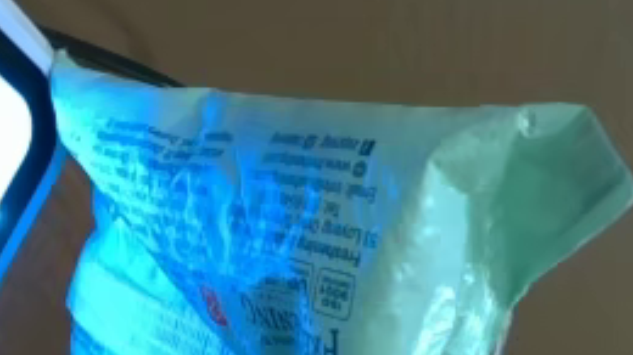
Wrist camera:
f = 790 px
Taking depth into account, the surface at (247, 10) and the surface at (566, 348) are 9.6 in apart.
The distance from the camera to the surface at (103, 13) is 10.5 in.
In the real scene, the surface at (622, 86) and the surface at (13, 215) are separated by 7.4 in, point to point.
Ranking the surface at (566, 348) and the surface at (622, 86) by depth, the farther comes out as the surface at (566, 348).
